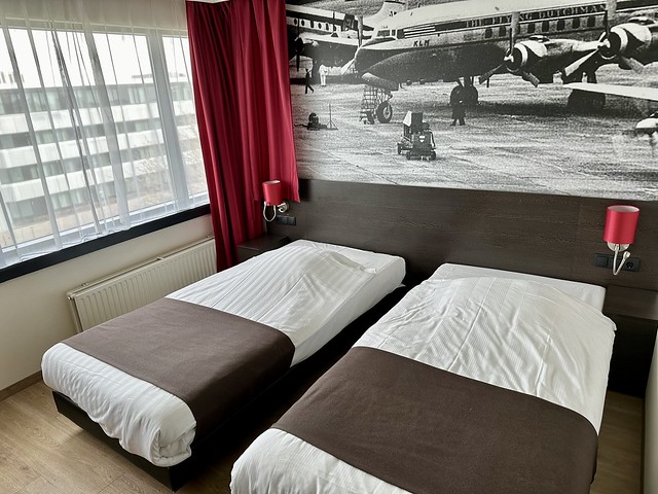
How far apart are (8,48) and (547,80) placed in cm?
298

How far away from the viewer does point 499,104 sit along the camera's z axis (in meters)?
2.66

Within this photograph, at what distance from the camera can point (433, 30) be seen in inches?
109

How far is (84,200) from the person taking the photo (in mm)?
2969

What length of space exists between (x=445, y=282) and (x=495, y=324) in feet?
1.76

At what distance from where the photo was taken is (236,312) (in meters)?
2.59

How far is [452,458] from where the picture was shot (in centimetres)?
150

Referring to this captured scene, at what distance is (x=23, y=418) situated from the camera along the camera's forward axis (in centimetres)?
256

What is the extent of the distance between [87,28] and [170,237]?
1505mm

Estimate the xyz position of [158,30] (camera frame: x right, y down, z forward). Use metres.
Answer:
(-1.22, -1.55, 3.23)

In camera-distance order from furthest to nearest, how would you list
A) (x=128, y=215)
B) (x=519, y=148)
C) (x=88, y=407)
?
(x=128, y=215), (x=519, y=148), (x=88, y=407)

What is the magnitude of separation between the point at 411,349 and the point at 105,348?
60.0 inches

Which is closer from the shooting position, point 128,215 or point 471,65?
point 471,65

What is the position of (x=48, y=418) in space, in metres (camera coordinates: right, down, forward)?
(-1.58, 0.97, 2.55)

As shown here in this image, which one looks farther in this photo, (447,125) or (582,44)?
(447,125)

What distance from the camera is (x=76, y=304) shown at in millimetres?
2900

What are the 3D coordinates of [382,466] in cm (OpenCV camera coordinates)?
(18, 72, 149)

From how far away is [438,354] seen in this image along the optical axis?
2.03 metres

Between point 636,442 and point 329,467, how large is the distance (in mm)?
1595

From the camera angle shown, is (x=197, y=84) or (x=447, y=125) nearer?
(x=447, y=125)

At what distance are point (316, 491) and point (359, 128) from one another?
2383mm

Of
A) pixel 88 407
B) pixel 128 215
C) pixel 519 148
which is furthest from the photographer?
pixel 128 215

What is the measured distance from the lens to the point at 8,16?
248 cm
